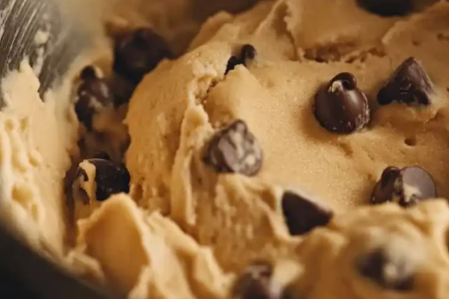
Query: Find the distance between the chocolate chip at column 404, row 186 and the camera. I need it in inches. Format: JSON
Result: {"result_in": 7.9}
Query: Taking 6in as the threshold, is the spot at column 427, row 112 beyond it from the camera? Format: JSON
Result: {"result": true}
Query: What distance separates the spot at column 90, row 148 from the camera? I need it in inches. Format: JSON
Result: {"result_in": 8.9}
